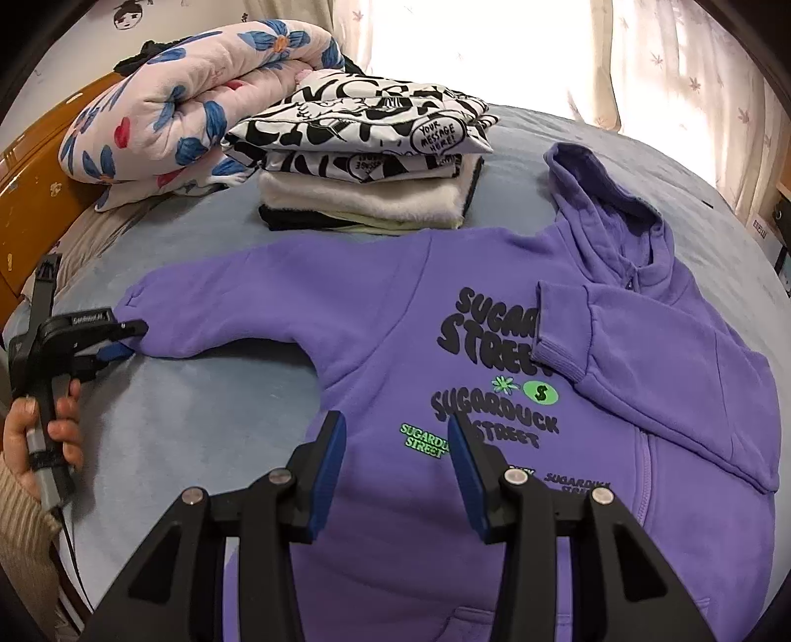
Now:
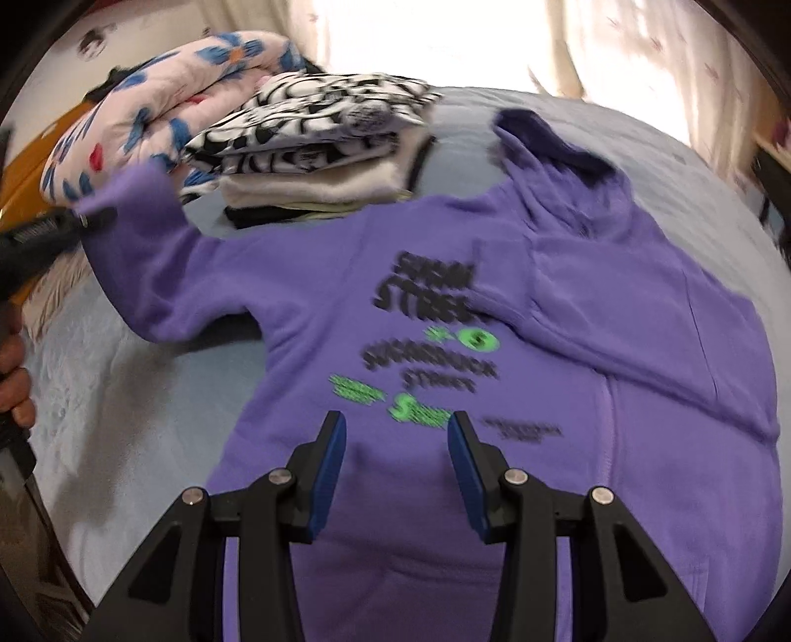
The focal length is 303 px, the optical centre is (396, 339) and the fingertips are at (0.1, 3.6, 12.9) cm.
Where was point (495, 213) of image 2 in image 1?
[552, 255]
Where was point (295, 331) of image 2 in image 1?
[354, 366]
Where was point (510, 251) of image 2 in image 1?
[571, 300]
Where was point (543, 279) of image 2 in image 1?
[600, 334]
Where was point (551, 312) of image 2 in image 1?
[606, 369]
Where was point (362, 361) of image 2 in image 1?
[433, 411]
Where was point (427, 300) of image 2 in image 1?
[493, 346]
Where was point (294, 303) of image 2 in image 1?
[350, 332]
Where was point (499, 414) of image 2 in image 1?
[559, 470]
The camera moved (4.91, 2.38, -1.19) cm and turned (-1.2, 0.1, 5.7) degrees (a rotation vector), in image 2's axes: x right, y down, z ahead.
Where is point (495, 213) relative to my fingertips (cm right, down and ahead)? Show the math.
Match in image 1: (552, 255)
Lens distortion: too large to triangulate
Depth by eye ≈ 29.0 cm
Right of the camera ≈ 10.5 cm
Down from the camera ≈ -13.5 cm
Offset = (right, down, depth) − fingertips = (10.5, -13.5, 29.0) − (0.1, 3.6, 12.9) = (10.4, -17.1, 16.1) cm
Is that point where the fingertips would close? no
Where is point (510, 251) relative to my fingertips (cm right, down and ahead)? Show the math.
Match in image 1: (571, 300)
Lens distortion: too large to triangulate
Depth by eye ≈ 24.4 cm
Right of the camera ≈ 10.1 cm
Down from the camera ≈ -7.8 cm
Offset = (right, down, depth) − fingertips = (10.1, -7.8, 24.4) − (0.1, 3.6, 12.9) = (10.0, -11.4, 11.5) cm
Is that point where the fingertips would close? no
